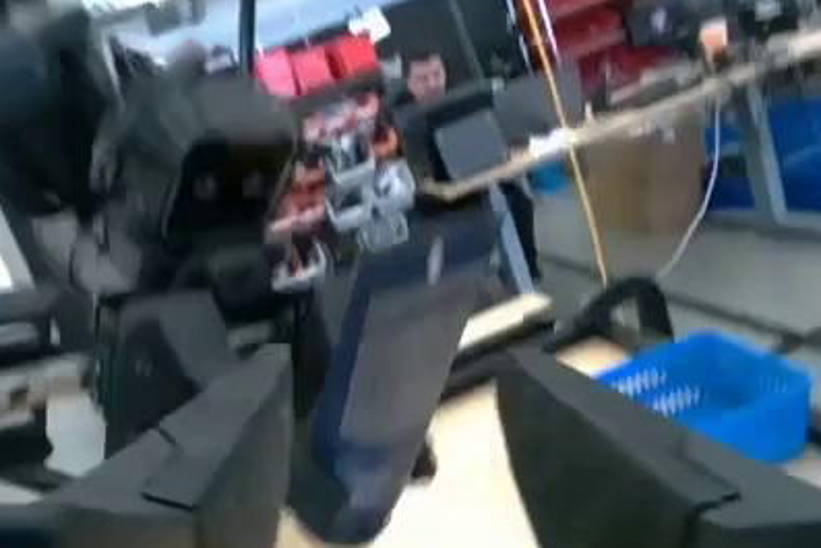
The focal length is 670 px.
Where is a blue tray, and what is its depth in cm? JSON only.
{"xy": [718, 385], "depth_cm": 53.2}
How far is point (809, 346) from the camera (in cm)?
211.2
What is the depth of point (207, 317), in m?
0.207
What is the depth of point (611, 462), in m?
0.072
